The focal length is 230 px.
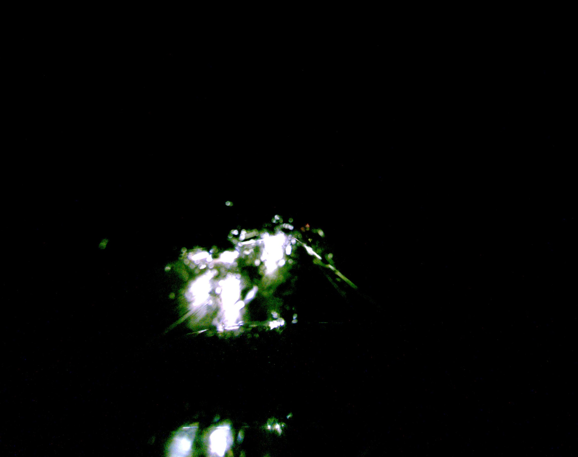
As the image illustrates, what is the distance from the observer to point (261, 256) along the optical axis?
16149 millimetres

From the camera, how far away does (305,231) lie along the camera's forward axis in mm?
44733

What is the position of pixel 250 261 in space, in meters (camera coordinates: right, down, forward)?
(-2.09, 1.79, 12.48)

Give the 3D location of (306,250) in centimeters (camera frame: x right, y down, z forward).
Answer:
(157, 196, 2115)

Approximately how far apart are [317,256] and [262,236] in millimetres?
37107

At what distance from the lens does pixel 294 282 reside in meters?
7.05

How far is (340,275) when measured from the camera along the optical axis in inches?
315

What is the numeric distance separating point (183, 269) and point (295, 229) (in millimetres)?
34788

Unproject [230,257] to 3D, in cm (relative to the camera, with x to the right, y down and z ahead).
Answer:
(-276, 133, 1087)

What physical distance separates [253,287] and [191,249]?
29.5 ft

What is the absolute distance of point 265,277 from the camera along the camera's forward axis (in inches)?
314

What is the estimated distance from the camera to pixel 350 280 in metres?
6.94

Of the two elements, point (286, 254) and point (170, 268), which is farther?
point (286, 254)

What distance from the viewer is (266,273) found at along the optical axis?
8.84 meters

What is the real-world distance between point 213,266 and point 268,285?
16.0ft

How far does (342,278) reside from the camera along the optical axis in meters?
7.74

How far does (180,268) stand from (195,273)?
241cm

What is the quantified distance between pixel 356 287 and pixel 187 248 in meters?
10.9

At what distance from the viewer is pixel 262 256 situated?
1567 centimetres
